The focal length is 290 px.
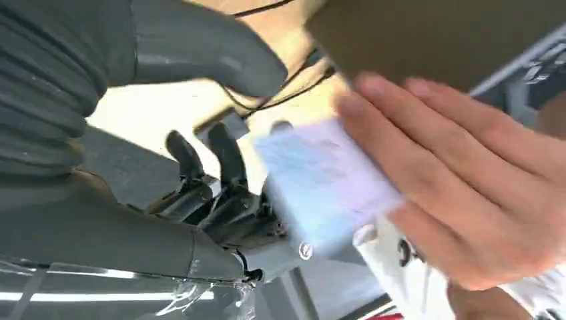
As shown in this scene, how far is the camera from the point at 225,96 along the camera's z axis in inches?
16.09

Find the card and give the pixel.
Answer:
(321, 187)
